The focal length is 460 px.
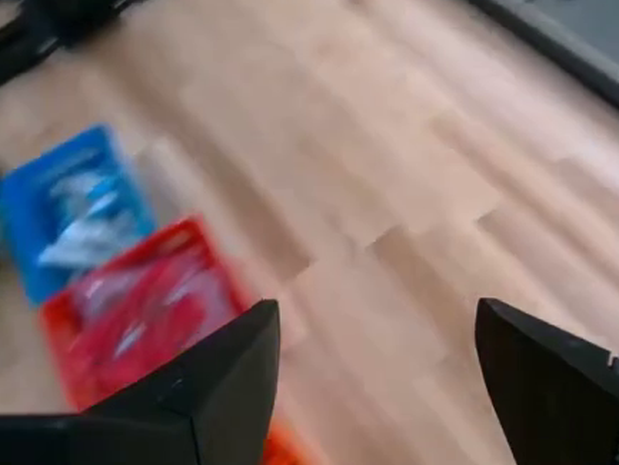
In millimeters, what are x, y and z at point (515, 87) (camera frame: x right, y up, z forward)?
(215, 150, 469)

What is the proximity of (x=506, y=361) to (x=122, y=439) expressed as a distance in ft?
0.233

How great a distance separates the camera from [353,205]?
0.447 meters

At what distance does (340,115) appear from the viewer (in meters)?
0.496

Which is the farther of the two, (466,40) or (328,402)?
(466,40)

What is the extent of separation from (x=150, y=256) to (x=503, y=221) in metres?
0.314

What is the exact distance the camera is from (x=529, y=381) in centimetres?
7.9

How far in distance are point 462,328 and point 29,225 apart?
407 millimetres

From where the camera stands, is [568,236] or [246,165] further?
[246,165]

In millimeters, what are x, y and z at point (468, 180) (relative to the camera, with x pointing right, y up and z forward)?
(152, 49, 434)

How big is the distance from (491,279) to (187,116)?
36.9cm

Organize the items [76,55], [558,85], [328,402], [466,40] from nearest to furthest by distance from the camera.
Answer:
1. [328,402]
2. [558,85]
3. [466,40]
4. [76,55]

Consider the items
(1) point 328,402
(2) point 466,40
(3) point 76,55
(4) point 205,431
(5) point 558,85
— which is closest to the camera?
(4) point 205,431

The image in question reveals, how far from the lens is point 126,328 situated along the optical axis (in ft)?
1.249

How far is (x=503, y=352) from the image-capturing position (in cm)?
8.8

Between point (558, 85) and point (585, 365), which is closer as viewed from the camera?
point (585, 365)

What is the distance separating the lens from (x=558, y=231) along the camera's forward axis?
0.397 meters

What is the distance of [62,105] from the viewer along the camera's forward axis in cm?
58.0

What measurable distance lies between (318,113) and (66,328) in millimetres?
315

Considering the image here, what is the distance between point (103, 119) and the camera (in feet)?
1.826

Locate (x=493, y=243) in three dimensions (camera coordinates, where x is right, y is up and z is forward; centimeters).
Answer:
(16.5, -1.0, 40.4)

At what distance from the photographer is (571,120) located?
1.445ft

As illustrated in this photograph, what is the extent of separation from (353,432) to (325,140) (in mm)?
283
